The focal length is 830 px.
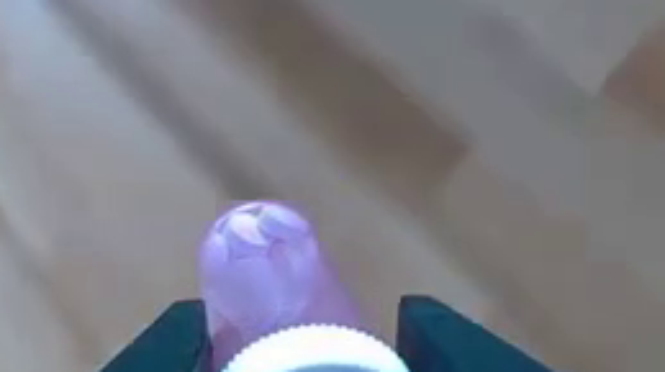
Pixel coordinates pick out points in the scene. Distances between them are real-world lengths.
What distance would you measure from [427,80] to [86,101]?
168 mm

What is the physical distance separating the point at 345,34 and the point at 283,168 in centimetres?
6.5

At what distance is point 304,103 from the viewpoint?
368 mm

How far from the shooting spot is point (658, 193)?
0.319 meters

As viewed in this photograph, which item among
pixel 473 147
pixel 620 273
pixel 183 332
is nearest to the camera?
pixel 183 332

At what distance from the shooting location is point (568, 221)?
32.6 centimetres

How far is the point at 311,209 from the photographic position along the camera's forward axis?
0.357 meters

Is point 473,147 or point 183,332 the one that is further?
point 473,147

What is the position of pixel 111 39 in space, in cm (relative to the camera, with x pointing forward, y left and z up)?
(40.7, 11.1, 7.3)

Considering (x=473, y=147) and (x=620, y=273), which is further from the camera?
(x=473, y=147)

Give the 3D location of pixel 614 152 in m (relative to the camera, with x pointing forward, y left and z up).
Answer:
(0.327, -0.104, 0.012)

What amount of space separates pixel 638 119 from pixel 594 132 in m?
0.016

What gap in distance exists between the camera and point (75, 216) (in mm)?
390

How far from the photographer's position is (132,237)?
0.378m

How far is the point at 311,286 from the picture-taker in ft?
0.437

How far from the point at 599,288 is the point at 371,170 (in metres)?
0.099

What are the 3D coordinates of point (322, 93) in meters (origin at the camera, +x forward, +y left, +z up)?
(0.367, 0.005, 0.040)

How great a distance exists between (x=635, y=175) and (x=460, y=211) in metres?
0.064

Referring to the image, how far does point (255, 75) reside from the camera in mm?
379

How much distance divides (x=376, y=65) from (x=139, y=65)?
118mm

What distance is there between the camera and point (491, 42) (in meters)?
0.350

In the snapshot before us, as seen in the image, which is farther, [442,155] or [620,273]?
[442,155]

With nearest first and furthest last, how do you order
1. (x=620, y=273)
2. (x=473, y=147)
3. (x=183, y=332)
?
(x=183, y=332) < (x=620, y=273) < (x=473, y=147)
